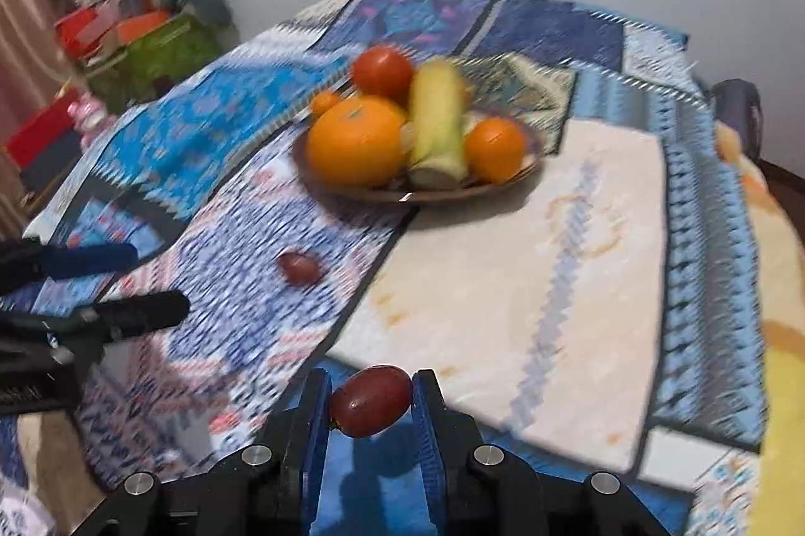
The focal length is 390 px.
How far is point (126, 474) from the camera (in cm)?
16.0
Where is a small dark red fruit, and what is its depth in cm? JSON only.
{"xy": [371, 402], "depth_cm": 11.0}
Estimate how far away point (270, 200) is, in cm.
27.9
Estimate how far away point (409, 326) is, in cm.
19.9
